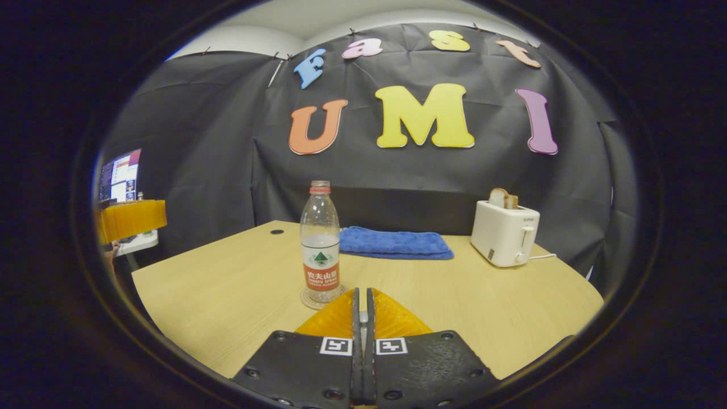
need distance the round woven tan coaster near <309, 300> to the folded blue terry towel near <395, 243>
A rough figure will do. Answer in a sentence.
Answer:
The round woven tan coaster near <309, 300> and the folded blue terry towel near <395, 243> are 13 inches apart.
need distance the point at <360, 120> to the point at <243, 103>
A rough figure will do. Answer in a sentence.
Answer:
The point at <360, 120> and the point at <243, 103> are 31 inches apart.
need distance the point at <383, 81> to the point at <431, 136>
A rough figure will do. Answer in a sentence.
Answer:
The point at <383, 81> and the point at <431, 136> are 15 inches apart.
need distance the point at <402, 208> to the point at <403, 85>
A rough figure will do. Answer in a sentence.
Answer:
The point at <402, 208> and the point at <403, 85> are 23 inches apart.
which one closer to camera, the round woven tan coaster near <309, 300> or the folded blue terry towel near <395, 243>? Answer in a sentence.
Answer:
Weighing the round woven tan coaster near <309, 300> against the folded blue terry towel near <395, 243> for camera distance, the nearer is the round woven tan coaster.
